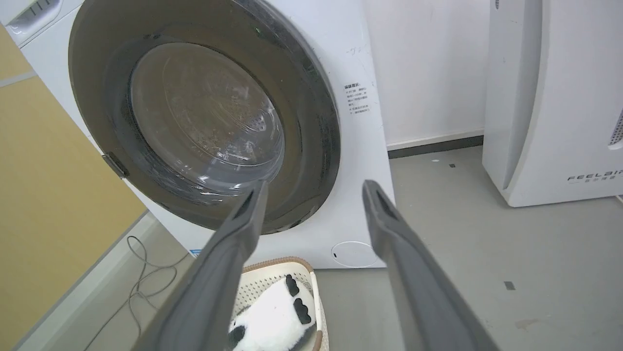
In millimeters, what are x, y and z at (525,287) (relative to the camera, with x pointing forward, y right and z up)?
(492, 462, -249)

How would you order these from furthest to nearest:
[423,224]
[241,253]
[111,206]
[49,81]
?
[111,206]
[423,224]
[49,81]
[241,253]

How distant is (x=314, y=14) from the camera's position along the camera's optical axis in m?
0.30

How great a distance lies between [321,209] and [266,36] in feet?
1.09

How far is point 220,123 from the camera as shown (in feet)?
1.55

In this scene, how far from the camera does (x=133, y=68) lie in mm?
394

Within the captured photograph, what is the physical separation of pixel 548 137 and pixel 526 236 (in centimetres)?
25.1

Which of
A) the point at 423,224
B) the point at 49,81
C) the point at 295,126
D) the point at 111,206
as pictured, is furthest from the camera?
the point at 111,206

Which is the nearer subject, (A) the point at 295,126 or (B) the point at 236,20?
(B) the point at 236,20

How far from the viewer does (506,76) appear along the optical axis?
1.711ft

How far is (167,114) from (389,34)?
0.66 metres

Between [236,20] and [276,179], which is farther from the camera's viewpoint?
[276,179]

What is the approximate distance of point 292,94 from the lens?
339 mm

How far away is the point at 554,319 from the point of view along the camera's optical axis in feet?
1.41

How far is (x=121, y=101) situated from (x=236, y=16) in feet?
0.99

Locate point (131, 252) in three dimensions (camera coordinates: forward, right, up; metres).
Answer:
(1.066, -0.813, -0.367)

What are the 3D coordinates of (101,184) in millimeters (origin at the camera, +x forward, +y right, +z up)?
(997, -887, -54)

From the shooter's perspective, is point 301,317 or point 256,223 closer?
point 256,223

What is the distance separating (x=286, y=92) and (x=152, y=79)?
0.879 ft

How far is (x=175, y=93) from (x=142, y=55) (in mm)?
83

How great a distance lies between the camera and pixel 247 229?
0.278ft

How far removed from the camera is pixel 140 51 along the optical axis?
1.195 feet

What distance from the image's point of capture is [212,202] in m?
0.53
